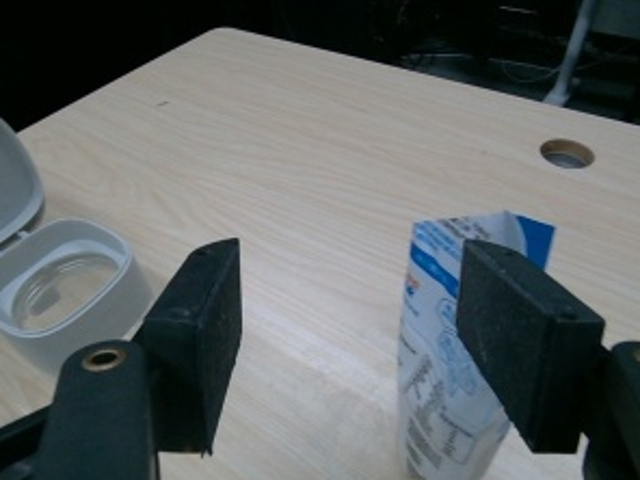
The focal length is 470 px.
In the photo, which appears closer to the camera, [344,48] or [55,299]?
[55,299]

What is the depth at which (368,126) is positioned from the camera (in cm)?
51.3

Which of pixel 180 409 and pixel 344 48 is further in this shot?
pixel 344 48

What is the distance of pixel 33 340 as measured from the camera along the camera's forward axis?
222 millimetres

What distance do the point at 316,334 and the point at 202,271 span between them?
0.829 feet

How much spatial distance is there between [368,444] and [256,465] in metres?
0.067

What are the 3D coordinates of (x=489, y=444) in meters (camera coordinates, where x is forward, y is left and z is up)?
(0.176, -0.064, -0.077)

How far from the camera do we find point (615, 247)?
37.4 cm

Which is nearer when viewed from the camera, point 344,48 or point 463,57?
point 344,48

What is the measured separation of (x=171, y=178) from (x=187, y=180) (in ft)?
0.055

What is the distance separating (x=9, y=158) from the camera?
0.260 m

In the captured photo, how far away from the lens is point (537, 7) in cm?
186.2

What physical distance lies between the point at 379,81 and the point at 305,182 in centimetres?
21.3

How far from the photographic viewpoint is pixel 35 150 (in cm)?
51.9

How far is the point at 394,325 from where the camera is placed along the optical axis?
13.17 inches

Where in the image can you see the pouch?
[455,342]

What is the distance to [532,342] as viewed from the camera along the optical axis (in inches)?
2.98

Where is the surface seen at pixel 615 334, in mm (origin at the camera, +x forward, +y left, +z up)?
(320, -200, -64)
